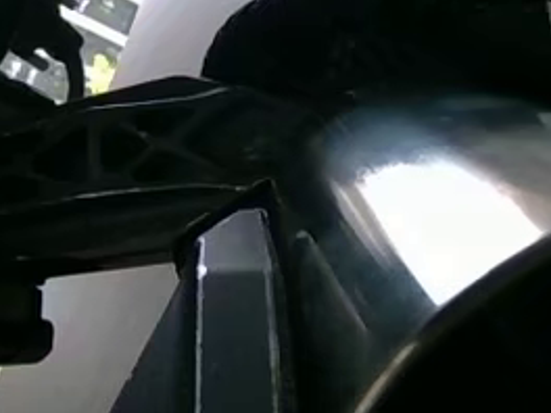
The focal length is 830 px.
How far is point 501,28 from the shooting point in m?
0.118

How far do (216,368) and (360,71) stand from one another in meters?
0.065

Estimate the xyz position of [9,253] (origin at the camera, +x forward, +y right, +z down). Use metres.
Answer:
(0.138, -0.045, 0.008)

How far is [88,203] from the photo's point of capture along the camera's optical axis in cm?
13.0

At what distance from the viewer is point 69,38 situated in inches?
7.74

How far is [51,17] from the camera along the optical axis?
185 millimetres

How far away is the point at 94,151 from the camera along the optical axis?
13.1 centimetres

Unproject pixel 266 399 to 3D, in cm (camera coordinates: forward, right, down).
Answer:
(6.2, -0.1, 1.4)

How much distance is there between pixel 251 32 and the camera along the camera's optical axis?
0.117m

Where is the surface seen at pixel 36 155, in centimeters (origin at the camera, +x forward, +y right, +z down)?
(13.4, -4.0, -0.8)

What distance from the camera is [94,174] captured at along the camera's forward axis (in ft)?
0.427

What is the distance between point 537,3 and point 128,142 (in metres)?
0.064

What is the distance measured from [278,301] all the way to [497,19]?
6.7cm

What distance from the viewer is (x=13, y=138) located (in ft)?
0.452

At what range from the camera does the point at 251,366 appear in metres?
0.064
